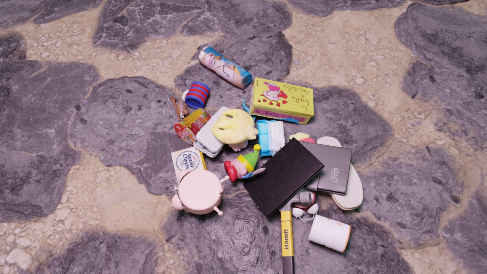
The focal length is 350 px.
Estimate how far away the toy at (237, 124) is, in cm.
119.1
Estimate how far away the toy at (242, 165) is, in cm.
114.5
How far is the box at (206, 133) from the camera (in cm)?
122.4
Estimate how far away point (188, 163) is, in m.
1.129
